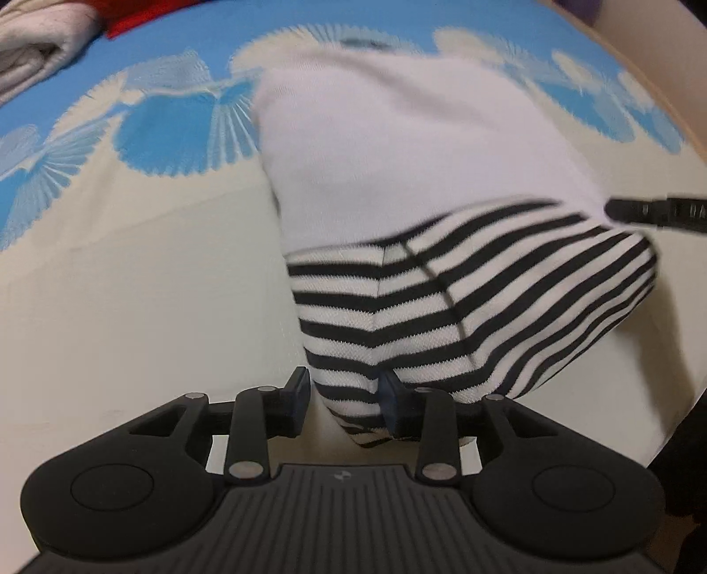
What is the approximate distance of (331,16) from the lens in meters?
0.416

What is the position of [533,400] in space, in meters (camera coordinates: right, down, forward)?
(0.132, 0.074, 0.198)

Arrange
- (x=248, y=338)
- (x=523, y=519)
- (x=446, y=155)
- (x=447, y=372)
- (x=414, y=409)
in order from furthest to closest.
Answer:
(x=248, y=338) > (x=446, y=155) > (x=447, y=372) > (x=414, y=409) > (x=523, y=519)

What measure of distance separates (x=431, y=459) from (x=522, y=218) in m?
0.152

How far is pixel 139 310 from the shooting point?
8.39 inches

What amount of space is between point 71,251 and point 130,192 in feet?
0.265

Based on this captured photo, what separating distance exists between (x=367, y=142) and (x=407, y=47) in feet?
1.184

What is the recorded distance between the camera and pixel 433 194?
165 mm

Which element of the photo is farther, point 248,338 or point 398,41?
point 398,41

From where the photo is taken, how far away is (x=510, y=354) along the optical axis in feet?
0.489

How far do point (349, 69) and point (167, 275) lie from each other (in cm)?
19.8

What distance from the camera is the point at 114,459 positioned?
5.2cm

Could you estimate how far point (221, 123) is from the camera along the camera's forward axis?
291 millimetres

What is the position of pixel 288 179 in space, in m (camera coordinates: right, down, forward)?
(-0.035, -0.070, 0.186)

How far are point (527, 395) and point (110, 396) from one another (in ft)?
0.988

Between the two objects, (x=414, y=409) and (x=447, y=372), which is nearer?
(x=414, y=409)

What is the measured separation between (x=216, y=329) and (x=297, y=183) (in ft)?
0.365

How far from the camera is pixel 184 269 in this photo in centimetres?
22.6

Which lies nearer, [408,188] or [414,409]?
[414,409]

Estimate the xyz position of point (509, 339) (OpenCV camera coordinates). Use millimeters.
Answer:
(81, 22, 149)

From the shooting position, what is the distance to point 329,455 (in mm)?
183

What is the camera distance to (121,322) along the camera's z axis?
0.208 meters

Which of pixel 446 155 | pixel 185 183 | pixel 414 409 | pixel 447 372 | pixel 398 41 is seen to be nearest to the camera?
pixel 414 409
